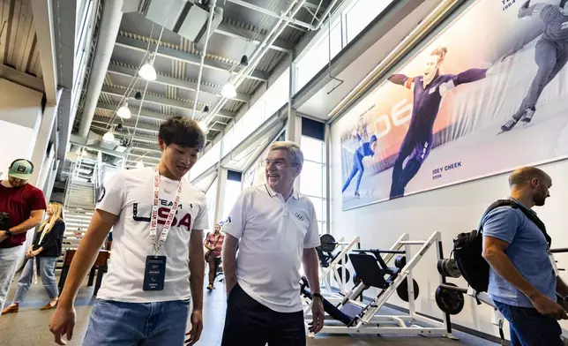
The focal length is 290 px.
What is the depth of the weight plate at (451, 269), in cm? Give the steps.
Edges: (452, 258), (452, 277)
Physical span ≈ 18.4 cm
Span in pixels = 277 - 258 = 19 px
Depth = focal length · physical span / span in pixels = 290 · 18.4 / 19 = 280.8 cm
